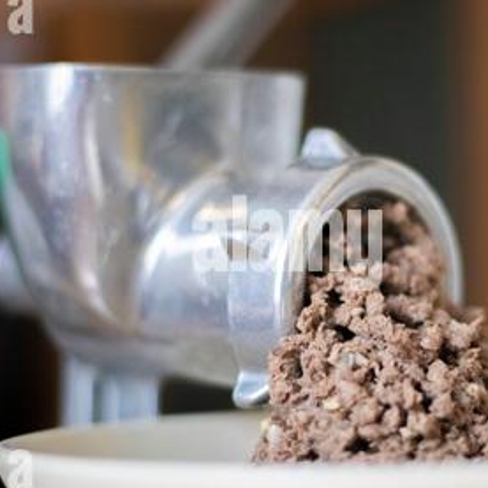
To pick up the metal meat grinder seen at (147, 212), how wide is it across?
0.112 metres
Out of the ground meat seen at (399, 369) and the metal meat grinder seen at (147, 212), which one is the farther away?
The metal meat grinder
